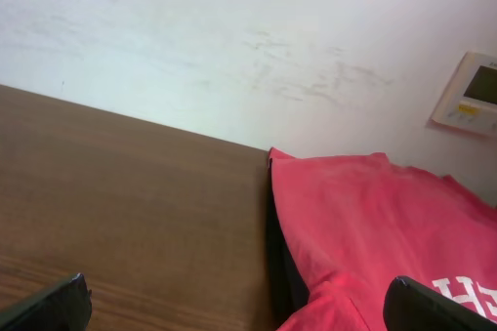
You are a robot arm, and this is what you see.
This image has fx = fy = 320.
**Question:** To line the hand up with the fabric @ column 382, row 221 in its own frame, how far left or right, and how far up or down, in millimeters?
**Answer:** The gripper should go 183 mm right and 150 mm down.

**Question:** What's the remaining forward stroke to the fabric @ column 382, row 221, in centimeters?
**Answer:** Around 27.3 cm to go.

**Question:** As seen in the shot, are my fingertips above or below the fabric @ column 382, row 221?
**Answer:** The fingertips appear below the fabric @ column 382, row 221 in the shot.

